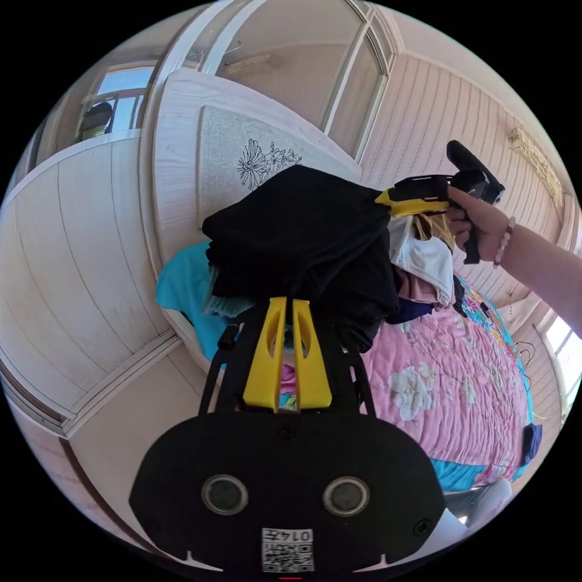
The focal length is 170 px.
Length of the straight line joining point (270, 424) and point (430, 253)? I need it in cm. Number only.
58.6

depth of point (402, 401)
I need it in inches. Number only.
12.8

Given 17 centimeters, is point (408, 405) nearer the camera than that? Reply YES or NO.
NO

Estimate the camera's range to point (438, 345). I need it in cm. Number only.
48.9

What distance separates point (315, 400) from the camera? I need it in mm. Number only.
61

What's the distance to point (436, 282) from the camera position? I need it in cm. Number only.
39.6

